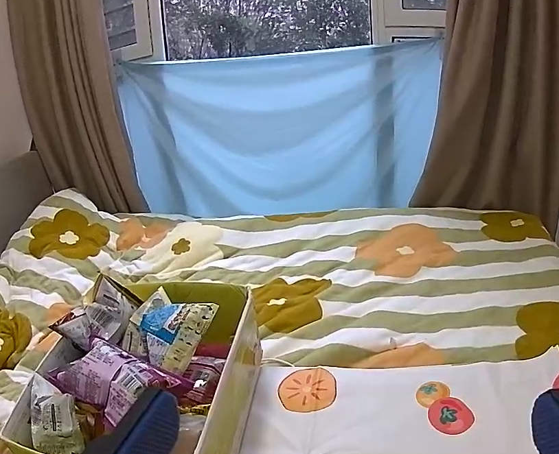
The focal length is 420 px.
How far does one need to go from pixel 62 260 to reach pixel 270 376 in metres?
0.967

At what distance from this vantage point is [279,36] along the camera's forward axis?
1.481m

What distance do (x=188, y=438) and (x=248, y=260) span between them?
33.56 inches

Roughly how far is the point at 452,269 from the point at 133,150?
1.344 metres

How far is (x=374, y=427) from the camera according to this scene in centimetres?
44.8

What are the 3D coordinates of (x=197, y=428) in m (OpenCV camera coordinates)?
(-0.094, 0.210, 0.407)

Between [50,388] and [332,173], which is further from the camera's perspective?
[332,173]

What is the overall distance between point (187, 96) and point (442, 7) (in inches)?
40.18

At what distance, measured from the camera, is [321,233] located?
1305 mm

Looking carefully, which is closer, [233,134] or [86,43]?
[86,43]

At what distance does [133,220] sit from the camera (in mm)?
1553

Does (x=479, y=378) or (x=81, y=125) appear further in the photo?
(x=81, y=125)

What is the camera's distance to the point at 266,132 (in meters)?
1.625

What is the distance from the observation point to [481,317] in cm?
84.7

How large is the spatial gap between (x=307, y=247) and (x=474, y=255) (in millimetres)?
486

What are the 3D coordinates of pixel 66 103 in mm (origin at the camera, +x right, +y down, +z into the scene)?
(-850, -498, 1467)

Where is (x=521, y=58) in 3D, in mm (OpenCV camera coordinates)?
(791, -604, 1186)

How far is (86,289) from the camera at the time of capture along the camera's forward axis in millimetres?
1145

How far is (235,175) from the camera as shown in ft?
5.612

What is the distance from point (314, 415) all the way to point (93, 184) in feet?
4.795

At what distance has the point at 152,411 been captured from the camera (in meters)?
0.101

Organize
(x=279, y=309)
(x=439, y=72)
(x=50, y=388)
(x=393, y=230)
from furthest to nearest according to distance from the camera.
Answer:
(x=439, y=72)
(x=393, y=230)
(x=279, y=309)
(x=50, y=388)

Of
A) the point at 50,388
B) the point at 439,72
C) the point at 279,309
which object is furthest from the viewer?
the point at 439,72
